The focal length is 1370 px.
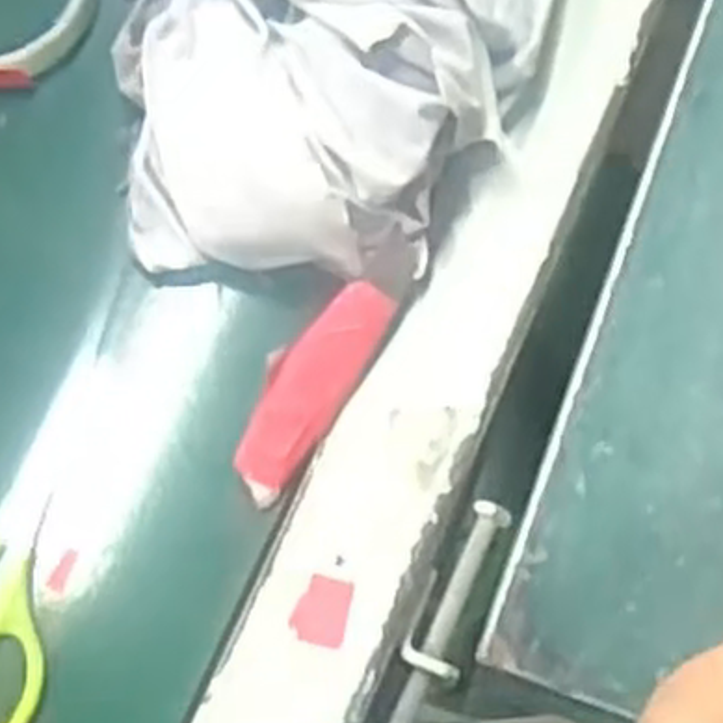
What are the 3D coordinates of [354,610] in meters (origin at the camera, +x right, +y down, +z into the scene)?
(-0.002, 0.081, 0.454)

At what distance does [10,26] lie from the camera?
52.0 cm

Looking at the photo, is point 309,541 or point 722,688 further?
point 309,541

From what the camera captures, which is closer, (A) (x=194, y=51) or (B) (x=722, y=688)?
(B) (x=722, y=688)

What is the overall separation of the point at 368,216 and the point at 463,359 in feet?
0.200

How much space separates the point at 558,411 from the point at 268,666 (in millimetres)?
135

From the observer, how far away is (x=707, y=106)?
51.7 centimetres

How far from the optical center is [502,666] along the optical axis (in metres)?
0.463

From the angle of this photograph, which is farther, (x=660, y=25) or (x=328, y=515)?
(x=660, y=25)

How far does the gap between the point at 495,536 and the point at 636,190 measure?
13.9 centimetres

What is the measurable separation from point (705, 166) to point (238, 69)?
0.181 m

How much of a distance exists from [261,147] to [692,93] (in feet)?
0.583

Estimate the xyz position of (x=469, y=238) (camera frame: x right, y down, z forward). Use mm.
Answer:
(38, -44, 485)

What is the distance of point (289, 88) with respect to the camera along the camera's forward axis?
1.469ft

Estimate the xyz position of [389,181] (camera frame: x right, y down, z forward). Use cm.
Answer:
(0.9, -5.9, 44.8)

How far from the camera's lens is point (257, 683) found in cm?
44.8

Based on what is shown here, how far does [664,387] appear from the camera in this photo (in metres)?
0.486

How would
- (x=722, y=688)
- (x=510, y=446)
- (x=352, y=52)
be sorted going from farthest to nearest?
(x=510, y=446) → (x=352, y=52) → (x=722, y=688)

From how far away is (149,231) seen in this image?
1.578ft

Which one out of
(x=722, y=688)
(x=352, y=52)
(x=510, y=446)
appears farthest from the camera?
(x=510, y=446)

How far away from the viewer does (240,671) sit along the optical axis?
0.449 meters

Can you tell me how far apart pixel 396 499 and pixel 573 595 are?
69 mm

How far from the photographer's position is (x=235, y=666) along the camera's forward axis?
44.9cm
